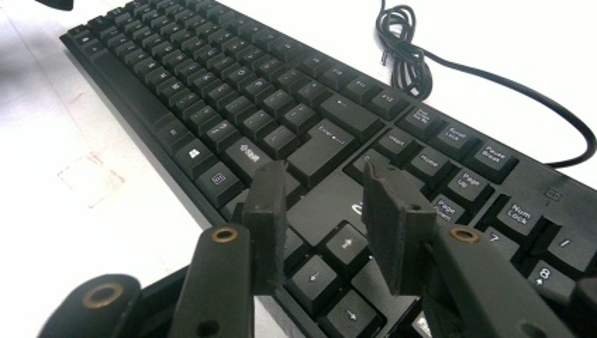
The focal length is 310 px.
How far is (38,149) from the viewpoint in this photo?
20.6cm

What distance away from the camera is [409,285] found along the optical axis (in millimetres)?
76

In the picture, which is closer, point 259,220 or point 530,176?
point 259,220

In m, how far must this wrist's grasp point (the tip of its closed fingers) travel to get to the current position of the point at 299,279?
0.038

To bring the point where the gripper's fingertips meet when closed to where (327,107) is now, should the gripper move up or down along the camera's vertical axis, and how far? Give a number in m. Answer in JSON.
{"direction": "up", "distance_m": 0.040}

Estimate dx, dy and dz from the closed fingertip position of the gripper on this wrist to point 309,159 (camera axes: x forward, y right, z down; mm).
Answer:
(39, -3, -11)

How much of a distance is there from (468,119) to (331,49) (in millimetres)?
117

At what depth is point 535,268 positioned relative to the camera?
11.1cm

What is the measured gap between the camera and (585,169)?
158mm

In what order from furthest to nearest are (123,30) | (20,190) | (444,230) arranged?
(123,30)
(20,190)
(444,230)

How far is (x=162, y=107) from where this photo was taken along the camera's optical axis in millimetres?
191

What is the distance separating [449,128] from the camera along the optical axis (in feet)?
0.502

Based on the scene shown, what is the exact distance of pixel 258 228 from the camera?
7.4 cm

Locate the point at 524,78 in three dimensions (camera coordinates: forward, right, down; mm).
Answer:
(206, 154, -61)

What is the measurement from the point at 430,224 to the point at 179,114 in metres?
0.162

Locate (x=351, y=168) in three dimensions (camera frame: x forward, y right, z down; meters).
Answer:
(0.148, 0.026, 0.000)

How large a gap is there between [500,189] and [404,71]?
0.112 meters

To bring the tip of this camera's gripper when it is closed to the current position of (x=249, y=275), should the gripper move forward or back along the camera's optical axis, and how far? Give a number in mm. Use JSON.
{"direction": "back", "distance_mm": 53}

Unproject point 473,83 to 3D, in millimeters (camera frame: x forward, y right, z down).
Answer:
(207, 120, -58)

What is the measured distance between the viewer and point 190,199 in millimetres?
153

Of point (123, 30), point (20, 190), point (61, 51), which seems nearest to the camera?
point (20, 190)

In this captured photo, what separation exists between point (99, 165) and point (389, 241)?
0.615 feet

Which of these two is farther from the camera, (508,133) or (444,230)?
(508,133)

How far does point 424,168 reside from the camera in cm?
14.0

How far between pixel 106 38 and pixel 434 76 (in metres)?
0.264

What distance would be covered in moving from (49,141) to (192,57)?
114 millimetres

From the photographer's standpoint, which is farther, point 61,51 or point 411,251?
point 61,51
